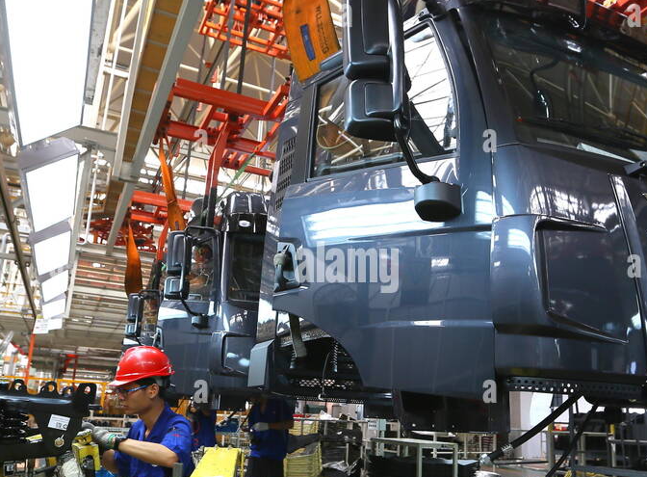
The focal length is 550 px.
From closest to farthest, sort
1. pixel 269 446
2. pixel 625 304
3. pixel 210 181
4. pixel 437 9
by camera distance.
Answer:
pixel 625 304, pixel 437 9, pixel 269 446, pixel 210 181

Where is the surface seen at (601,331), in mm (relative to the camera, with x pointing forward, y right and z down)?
(2060, 1074, 366)

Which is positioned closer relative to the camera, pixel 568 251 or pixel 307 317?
pixel 568 251

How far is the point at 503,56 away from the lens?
2.79m

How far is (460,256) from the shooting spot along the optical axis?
7.83 ft

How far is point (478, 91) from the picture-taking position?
2655mm

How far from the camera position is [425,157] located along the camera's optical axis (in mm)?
2677

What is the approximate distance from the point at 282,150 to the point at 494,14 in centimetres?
174

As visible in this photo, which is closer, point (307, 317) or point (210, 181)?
point (307, 317)

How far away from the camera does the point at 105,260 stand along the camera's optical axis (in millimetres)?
13424

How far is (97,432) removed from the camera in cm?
280

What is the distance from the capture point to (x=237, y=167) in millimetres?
10615

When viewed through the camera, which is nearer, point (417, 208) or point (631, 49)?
point (417, 208)

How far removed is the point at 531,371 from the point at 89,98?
4.33 meters

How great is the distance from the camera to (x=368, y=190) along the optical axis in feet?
9.65

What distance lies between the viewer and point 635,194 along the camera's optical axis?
7.81ft

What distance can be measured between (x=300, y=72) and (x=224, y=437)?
970cm

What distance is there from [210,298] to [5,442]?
4.63 metres

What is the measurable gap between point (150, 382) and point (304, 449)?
845 cm

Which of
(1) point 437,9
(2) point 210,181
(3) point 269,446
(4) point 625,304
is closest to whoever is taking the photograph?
(4) point 625,304

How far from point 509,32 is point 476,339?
1.62 meters

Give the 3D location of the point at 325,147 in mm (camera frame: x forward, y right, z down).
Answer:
(3538, 20, -538)

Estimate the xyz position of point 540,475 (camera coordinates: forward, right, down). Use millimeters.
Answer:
(8684, 3650, 3990)
